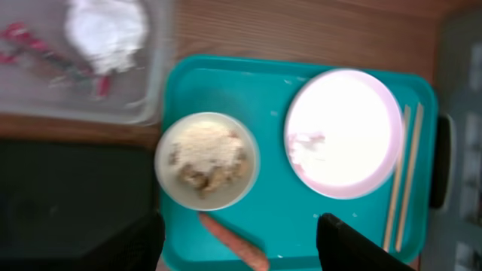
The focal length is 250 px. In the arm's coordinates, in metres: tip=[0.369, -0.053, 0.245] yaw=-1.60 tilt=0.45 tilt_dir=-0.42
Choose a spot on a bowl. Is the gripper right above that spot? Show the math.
Bowl: pixel (228, 195)
Going straight down, the gripper lands at: (209, 154)
Error right in the image ≈ 0.024 m
Error up in the image ≈ -0.051 m
Image right, in the arm's axes = (cos(yaw), sin(yaw)) = (cos(-1.60), sin(-1.60)) = (-0.029, -1.000)
Image up, in the arm's axes = (-sin(yaw), cos(yaw)) = (1.000, -0.029)
Move = error right × image right + error up × image up = 0.024 × (-0.029, -1.000) + (-0.051) × (1.000, -0.029) = (-0.052, -0.023) m
New position = tip + move = (0.369, -0.053) + (-0.052, -0.023) = (0.317, -0.076) m
Distance to move = √((-0.052)² + (-0.023)²) = 0.057 m
Lined up (within 0.02 m)? 0.057 ≥ 0.02, so no
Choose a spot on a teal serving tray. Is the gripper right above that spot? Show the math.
Teal serving tray: pixel (243, 87)
Going straight down, the gripper lands at: (209, 154)
Error right in the image ≈ 0.047 m
Error up in the image ≈ 0.091 m
Image right, in the arm's axes = (cos(yaw), sin(yaw)) = (cos(-1.60), sin(-1.60)) = (-0.029, -1.000)
Image up, in the arm's axes = (-sin(yaw), cos(yaw)) = (1.000, -0.029)
Move = error right × image right + error up × image up = 0.047 × (-0.029, -1.000) + 0.091 × (1.000, -0.029) = (0.090, -0.050) m
New position = tip + move = (0.369, -0.053) + (0.090, -0.050) = (0.459, -0.103) m
Distance to move = √(0.090² + (-0.050)²) = 0.103 m
Lined up (within 0.02 m)? 0.103 ≥ 0.02, so no
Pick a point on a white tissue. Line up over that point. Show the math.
White tissue: pixel (106, 23)
Going straight down, the gripper lands at: (209, 154)
Error right in the image ≈ -0.116 m
Error up in the image ≈ 0.151 m
Image right, in the arm's axes = (cos(yaw), sin(yaw)) = (cos(-1.60), sin(-1.60)) = (-0.029, -1.000)
Image up, in the arm's axes = (-sin(yaw), cos(yaw)) = (1.000, -0.029)
Move = error right × image right + error up × image up = -0.116 × (-0.029, -1.000) + 0.151 × (1.000, -0.029) = (0.154, 0.112) m
New position = tip + move = (0.369, -0.053) + (0.154, 0.112) = (0.523, 0.059) m
Distance to move = √(0.154² + 0.112²) = 0.190 m
Lined up before moving (within 0.02 m)? 0.190 ≥ 0.02, so no
